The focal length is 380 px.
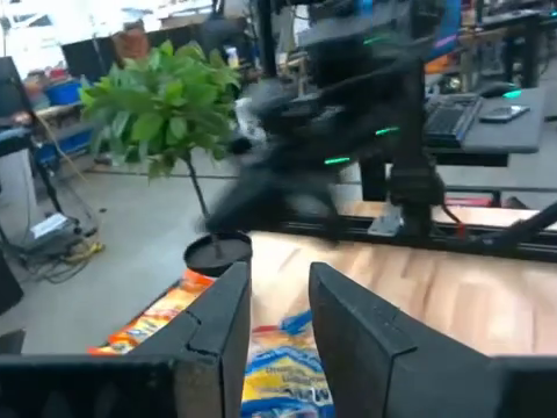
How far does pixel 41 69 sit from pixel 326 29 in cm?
551.1

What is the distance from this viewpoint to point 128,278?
8.559 ft

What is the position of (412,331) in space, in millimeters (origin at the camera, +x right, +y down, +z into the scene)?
(23, 21, 68)

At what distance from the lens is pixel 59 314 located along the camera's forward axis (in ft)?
7.59

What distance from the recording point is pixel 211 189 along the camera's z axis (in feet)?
13.42

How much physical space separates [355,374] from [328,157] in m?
0.27

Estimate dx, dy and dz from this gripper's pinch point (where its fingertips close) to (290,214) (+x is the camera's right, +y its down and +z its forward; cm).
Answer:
(0.9, -1.6, 22.1)

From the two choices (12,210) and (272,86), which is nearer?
(272,86)

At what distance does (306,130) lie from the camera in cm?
31.6

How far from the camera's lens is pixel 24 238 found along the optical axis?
10.553ft

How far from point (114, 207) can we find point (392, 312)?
14.269ft

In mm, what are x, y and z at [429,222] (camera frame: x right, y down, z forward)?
(285, 26, 738)

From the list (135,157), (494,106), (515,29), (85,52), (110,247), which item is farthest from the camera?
(85,52)

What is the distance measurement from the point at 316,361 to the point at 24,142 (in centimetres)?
367.7

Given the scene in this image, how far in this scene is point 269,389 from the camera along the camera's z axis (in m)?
0.36

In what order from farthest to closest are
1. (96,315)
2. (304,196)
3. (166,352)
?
(96,315)
(304,196)
(166,352)

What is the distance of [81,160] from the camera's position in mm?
5338

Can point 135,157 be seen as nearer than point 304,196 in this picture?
No

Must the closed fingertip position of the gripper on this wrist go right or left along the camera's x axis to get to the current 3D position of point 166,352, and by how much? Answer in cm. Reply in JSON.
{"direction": "left", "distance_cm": 1.8}

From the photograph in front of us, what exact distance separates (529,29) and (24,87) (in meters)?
4.63

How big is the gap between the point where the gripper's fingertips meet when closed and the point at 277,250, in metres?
0.70

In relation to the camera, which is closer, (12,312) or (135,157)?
(135,157)

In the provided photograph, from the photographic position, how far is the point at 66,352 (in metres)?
1.97

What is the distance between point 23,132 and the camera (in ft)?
10.26

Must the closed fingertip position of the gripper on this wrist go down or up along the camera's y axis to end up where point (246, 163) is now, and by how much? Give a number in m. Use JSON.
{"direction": "up", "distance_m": 0.063}

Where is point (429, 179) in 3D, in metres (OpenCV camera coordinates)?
(0.257, -0.050, 0.666)

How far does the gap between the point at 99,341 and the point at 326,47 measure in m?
2.19
